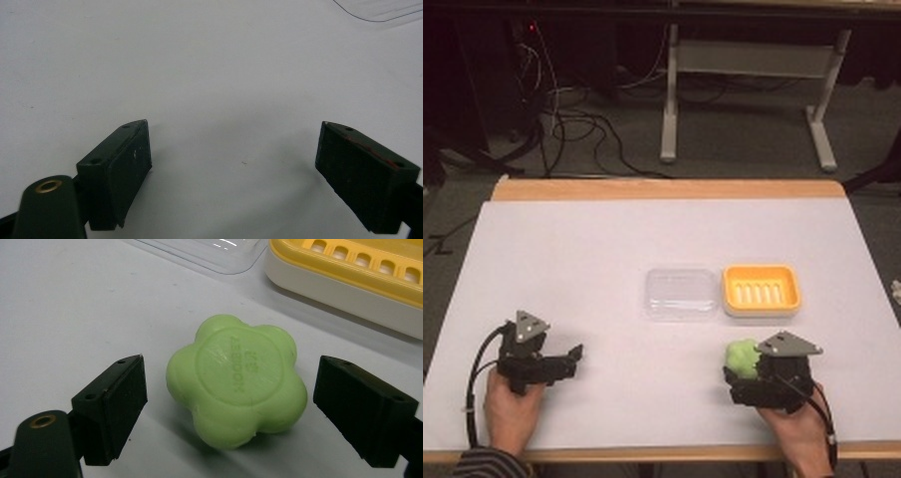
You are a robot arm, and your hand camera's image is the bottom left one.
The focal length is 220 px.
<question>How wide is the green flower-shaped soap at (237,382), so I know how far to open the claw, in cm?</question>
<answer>5.8 centimetres wide.</answer>
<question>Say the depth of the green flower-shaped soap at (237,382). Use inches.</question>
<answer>Its depth is about 3.5 inches.</answer>
